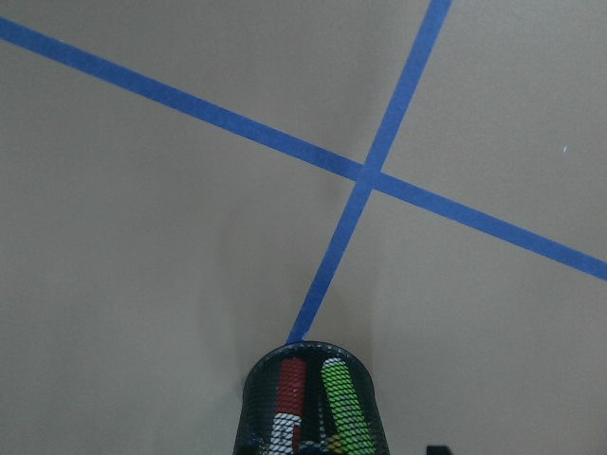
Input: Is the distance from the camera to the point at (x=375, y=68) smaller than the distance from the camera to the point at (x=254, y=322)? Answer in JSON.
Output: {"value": true}
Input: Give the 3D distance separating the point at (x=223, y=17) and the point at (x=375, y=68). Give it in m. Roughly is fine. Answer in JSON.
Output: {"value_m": 0.08}
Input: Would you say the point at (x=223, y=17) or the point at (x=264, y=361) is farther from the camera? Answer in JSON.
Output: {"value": "point at (x=264, y=361)"}
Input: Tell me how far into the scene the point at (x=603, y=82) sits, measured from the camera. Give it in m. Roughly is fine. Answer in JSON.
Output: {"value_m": 0.23}
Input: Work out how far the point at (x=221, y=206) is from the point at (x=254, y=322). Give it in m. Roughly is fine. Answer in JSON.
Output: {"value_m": 0.07}
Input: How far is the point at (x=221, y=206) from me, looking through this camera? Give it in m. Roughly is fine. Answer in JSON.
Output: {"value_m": 0.24}
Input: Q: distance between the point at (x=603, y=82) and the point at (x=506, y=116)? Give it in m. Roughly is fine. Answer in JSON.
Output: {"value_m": 0.05}
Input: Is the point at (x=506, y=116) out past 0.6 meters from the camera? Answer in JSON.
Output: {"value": false}
